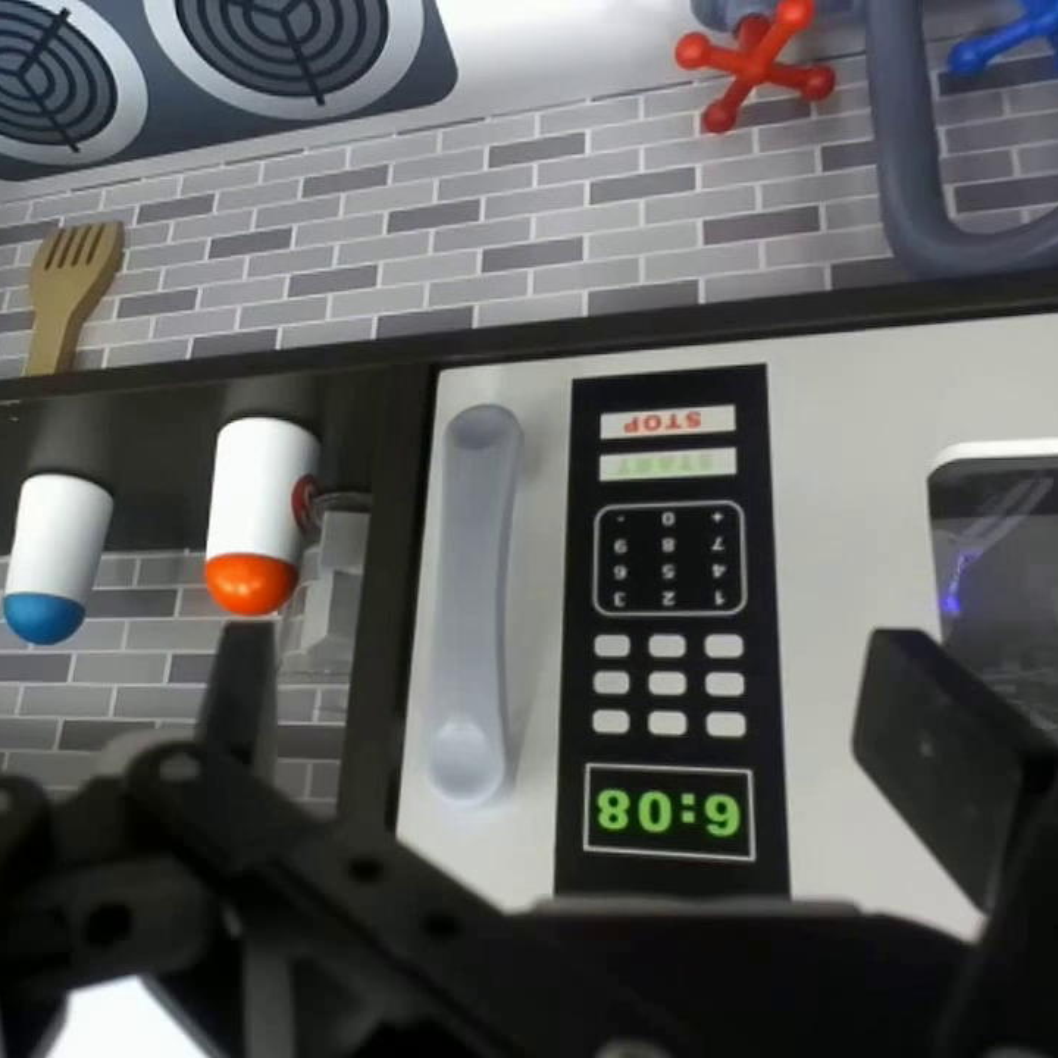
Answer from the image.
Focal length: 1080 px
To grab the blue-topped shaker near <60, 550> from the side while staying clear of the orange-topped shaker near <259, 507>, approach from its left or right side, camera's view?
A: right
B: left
B: left
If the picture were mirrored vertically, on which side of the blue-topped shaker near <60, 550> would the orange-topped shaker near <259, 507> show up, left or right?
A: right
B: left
A: right
